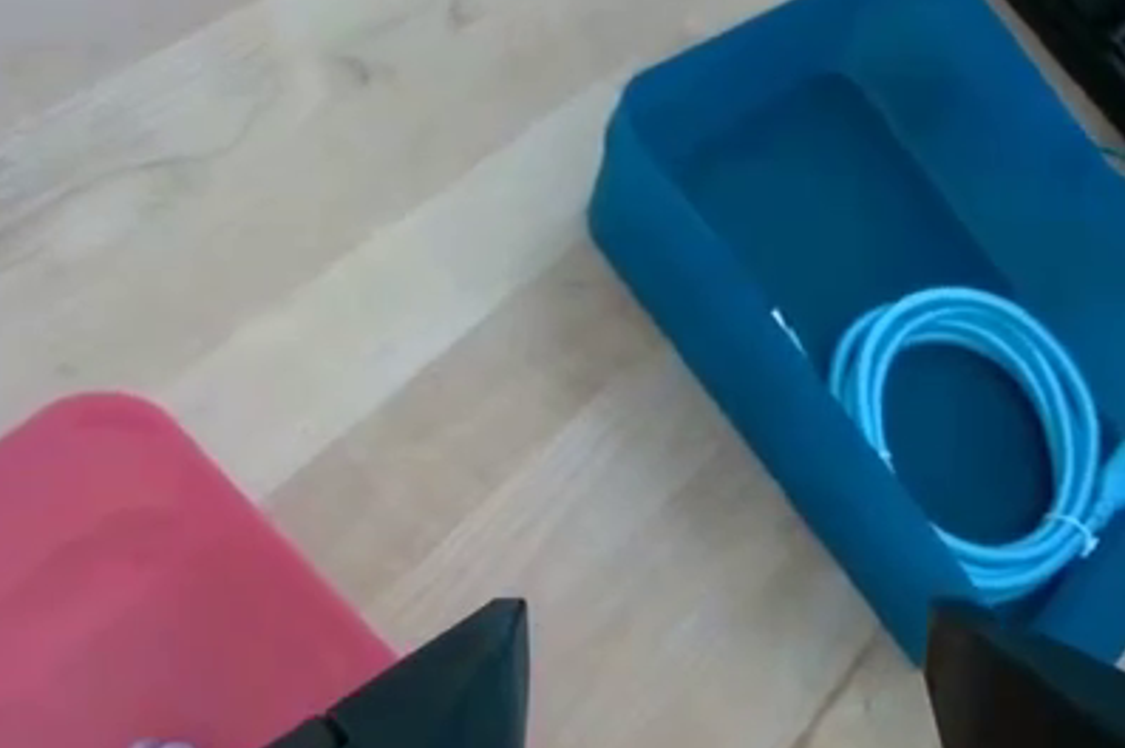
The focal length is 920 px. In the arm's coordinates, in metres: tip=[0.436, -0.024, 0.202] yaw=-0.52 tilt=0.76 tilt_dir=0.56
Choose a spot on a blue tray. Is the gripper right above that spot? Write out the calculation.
Blue tray: pixel (854, 162)
Where the gripper would land: (409, 707)
Error right in the image ≈ 0.176 m
Error up in the image ≈ 0.239 m
Image right, in the arm's axes = (cos(yaw), sin(yaw)) = (cos(-0.52), sin(-0.52)) = (0.868, -0.497)
Image up, in the arm's axes = (-sin(yaw), cos(yaw)) = (0.497, 0.868)
Move = error right × image right + error up × image up = 0.176 × (0.868, -0.497) + 0.239 × (0.497, 0.868) = (0.272, 0.120) m
Target = tip + move = (0.436, -0.024) + (0.272, 0.120) = (0.708, 0.096) m
Length of the move = √(0.272² + 0.120²) = 0.297 m
Lined up (within 0.02 m)? 0.297 ≥ 0.02, so no
